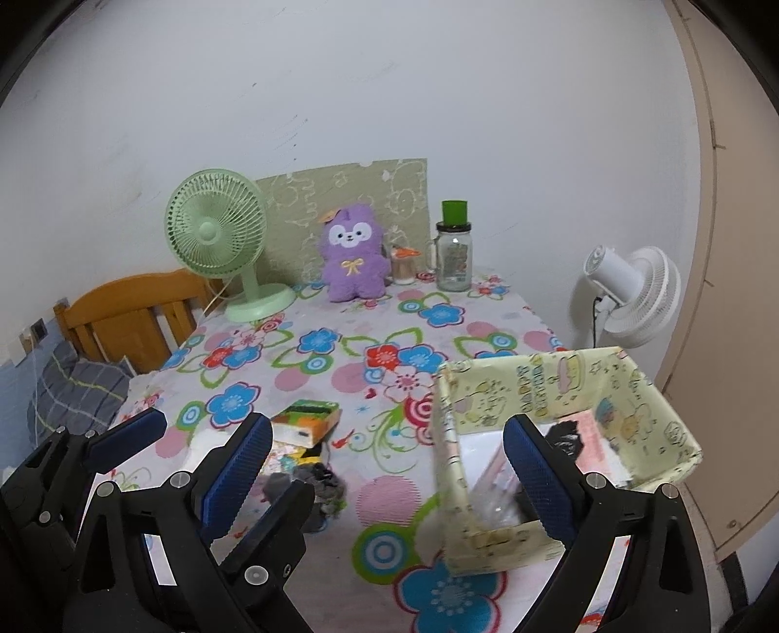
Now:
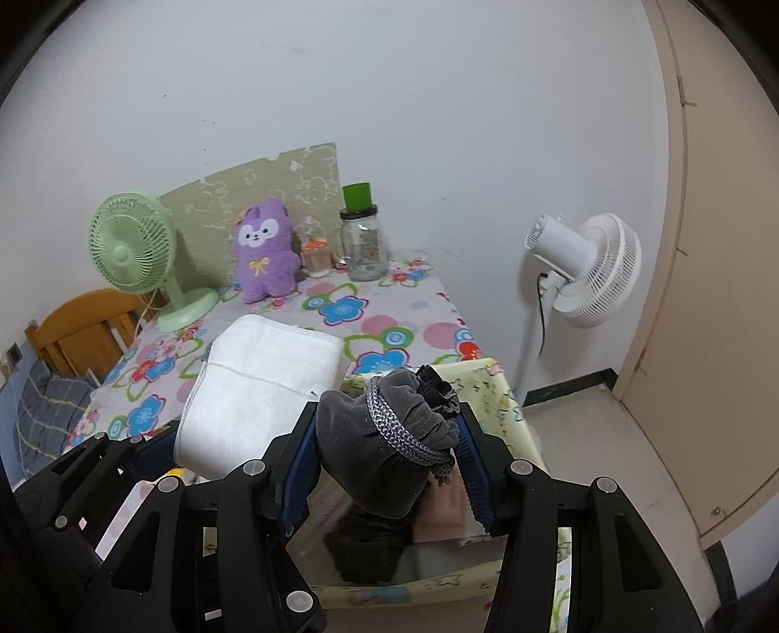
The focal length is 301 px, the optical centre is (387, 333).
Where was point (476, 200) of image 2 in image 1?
[543, 228]
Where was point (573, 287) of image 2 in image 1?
[622, 310]
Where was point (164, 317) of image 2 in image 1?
[234, 308]
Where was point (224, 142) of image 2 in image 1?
[316, 141]
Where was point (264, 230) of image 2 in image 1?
[357, 232]
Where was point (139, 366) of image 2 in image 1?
[211, 353]
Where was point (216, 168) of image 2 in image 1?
[305, 165]
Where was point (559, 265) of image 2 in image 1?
[613, 290]
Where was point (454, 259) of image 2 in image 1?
[520, 280]
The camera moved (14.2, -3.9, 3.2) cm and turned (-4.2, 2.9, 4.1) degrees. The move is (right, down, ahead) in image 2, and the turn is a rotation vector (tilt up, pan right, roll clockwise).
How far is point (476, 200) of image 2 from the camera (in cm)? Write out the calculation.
Match in image 1: (543, 228)
Lens distortion: too large to triangulate
Estimated depth ~ 64.6 cm
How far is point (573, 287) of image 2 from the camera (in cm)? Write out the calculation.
Match in image 1: (622, 310)
Lens distortion: too large to triangulate
Estimated depth ~ 58.5 cm
